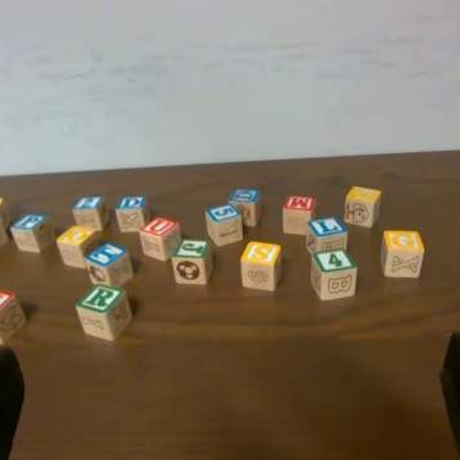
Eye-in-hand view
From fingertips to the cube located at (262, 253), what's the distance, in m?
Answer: approx. 0.270 m
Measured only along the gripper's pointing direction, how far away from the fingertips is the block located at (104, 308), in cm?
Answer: approx. 19.2 cm
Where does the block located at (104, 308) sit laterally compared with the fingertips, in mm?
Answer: 93 mm left
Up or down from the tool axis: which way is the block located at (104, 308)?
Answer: down
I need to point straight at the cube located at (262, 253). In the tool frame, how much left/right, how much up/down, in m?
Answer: 0.032 m right / 0.100 m down
